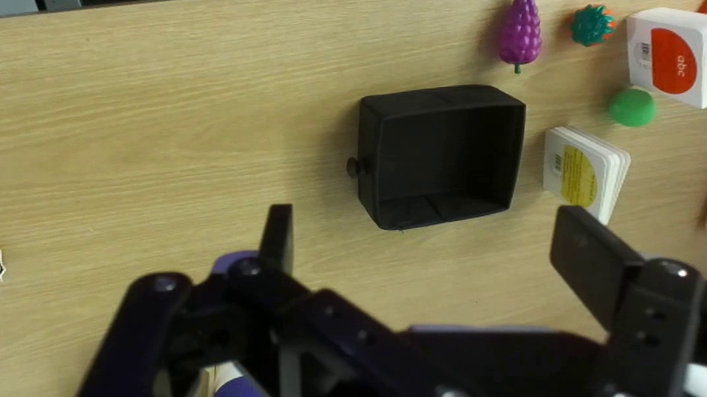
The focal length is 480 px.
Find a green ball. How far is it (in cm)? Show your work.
Location: (632, 105)
Opposite edges: (632, 88), (632, 126)
Span in the image = 126 − 88 = 38 px
Physical span ≈ 4.7 cm
Depth = focal length × physical span / span in the image = 480 × 4.7 / 38 = 59.4 cm
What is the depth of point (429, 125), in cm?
56.1
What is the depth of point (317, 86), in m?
0.518
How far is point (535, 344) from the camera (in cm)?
9.3
